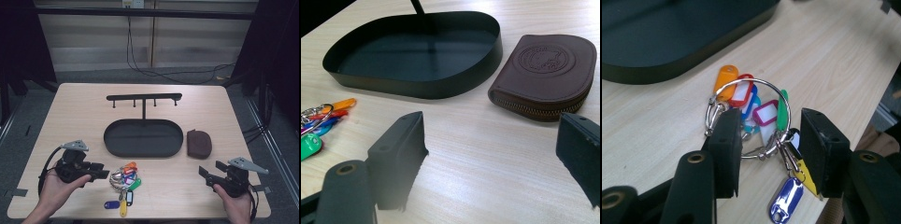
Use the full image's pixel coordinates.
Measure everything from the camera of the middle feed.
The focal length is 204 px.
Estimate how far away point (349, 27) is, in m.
0.477
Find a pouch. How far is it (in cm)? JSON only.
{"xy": [547, 74], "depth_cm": 18.8}
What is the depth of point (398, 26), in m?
0.376
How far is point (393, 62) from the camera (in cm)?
31.9
